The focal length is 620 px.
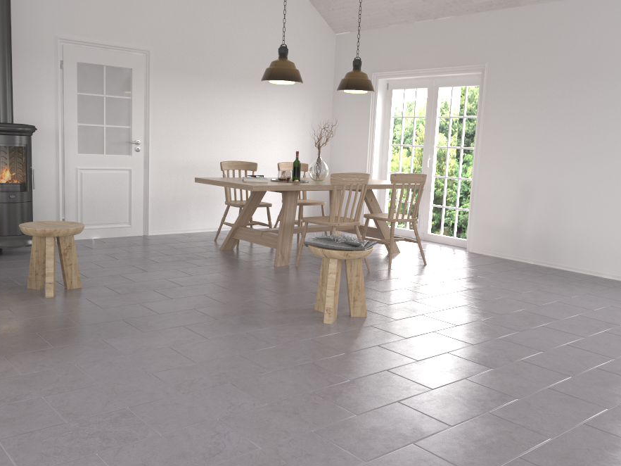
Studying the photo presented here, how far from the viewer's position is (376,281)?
208 inches

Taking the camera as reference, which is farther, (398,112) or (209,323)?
(398,112)

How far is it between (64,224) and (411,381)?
285 cm

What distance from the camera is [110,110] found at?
6.74 m

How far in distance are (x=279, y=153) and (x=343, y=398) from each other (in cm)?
576

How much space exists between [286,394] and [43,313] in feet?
6.29

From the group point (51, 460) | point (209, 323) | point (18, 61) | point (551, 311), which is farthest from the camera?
point (18, 61)

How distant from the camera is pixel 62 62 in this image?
20.8 ft

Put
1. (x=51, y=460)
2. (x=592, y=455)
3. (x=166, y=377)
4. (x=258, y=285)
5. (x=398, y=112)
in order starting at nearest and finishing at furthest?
(x=51, y=460), (x=592, y=455), (x=166, y=377), (x=258, y=285), (x=398, y=112)

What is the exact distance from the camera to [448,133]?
749cm

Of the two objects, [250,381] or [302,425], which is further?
[250,381]

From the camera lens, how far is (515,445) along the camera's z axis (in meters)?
2.44

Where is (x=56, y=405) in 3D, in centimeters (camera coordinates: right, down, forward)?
(-106, 72, 260)

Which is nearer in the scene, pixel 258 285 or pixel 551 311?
pixel 551 311

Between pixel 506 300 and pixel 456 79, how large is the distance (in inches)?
135

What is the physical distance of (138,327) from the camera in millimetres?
3719

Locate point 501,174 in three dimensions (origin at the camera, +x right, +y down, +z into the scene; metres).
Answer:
(2.07, -0.63, 6.74)

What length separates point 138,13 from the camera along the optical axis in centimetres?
677

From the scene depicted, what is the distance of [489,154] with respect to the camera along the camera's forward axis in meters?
6.85

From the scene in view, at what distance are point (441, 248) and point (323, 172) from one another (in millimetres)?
1786

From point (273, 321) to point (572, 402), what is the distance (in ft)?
6.01

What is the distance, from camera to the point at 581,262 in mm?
6121

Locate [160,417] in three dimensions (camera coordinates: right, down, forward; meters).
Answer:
(-0.61, 0.75, 2.54)
